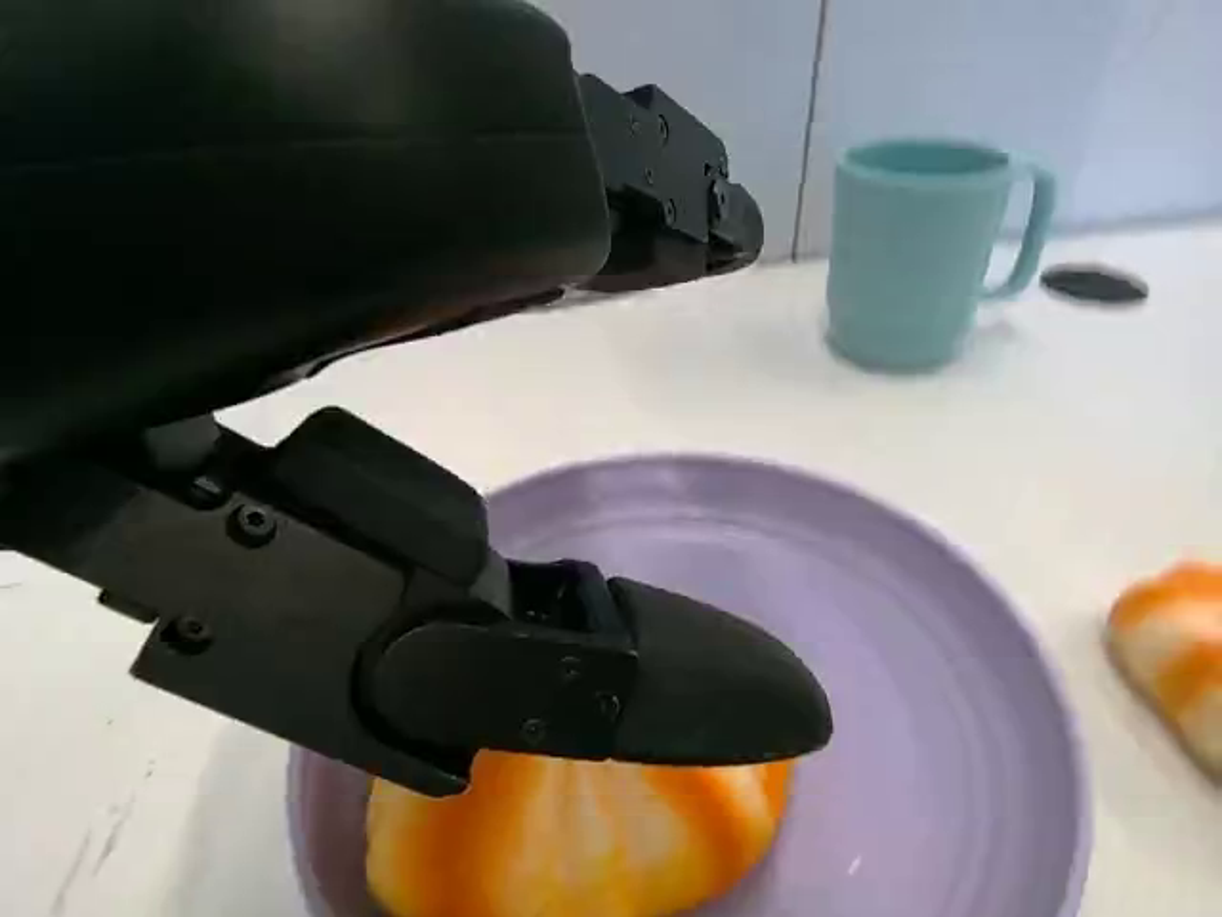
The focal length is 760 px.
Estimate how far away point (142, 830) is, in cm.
19.1
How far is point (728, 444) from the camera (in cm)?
32.5
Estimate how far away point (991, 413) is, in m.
0.338
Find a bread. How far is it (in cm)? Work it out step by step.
Position in the image: (575, 841)
Opposite edges: (367, 833), (776, 833)
Apparent size = 776 - 367 = 409 px
Physical size ~ 8.9 cm
Distance = focal length * physical size / apparent size = 760 * 8.9 / 409 = 16.5 cm
